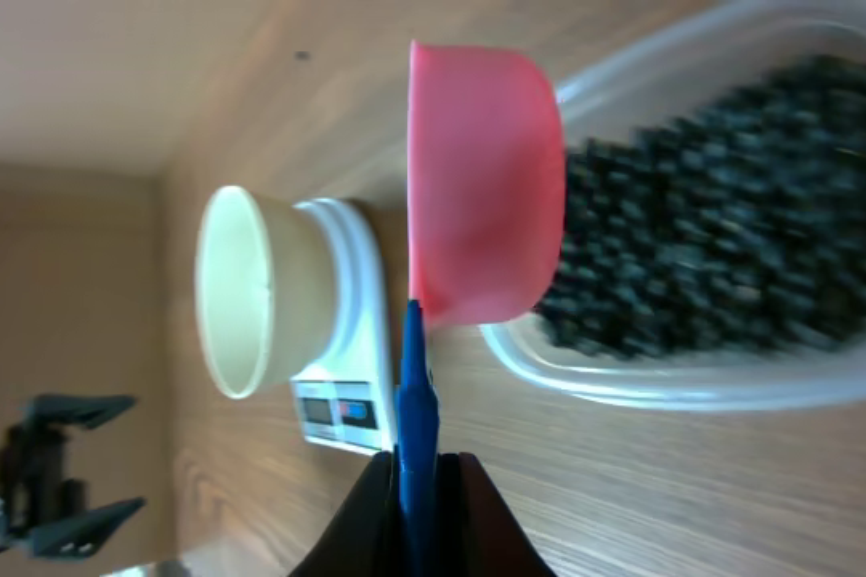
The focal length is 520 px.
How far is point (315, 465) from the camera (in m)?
0.536
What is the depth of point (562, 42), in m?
0.282
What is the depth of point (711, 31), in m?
0.169
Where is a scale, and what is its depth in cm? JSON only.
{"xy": [342, 387], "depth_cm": 43.8}
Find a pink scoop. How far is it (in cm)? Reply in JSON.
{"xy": [485, 121], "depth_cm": 12.7}
